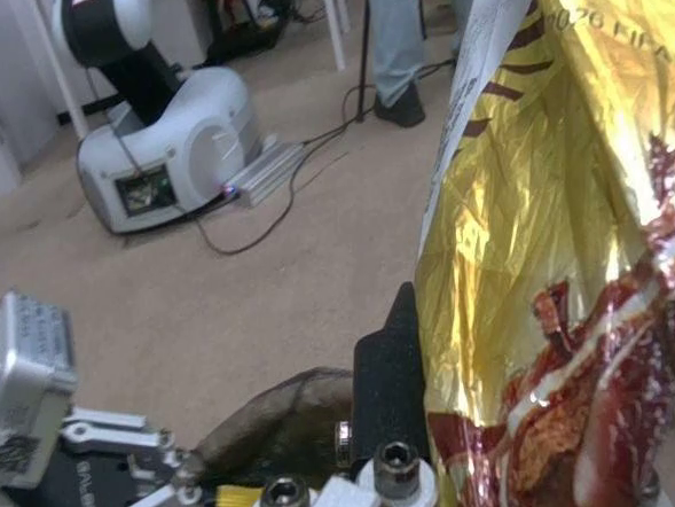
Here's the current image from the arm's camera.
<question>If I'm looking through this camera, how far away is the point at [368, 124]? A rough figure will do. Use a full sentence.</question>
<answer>The point at [368, 124] lies at roughly 6 feet from the camera.</answer>
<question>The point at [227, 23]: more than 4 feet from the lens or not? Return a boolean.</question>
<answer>True</answer>
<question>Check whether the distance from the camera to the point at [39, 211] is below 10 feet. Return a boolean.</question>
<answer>True</answer>
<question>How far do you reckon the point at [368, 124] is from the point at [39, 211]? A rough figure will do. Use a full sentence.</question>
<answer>As the crow flies, the point at [368, 124] to the point at [39, 211] is 4 feet.</answer>
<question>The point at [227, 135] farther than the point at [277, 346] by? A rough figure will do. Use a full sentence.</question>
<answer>In this image, the point at [227, 135] is behind the point at [277, 346] by roughly 2 feet.</answer>
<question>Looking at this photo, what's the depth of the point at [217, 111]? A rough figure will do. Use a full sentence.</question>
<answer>The camera sees the point at [217, 111] at a depth of 5 feet.</answer>
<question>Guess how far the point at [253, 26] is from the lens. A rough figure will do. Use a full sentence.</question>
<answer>Relative to the camera, the point at [253, 26] sits at a depth of 10 feet.</answer>
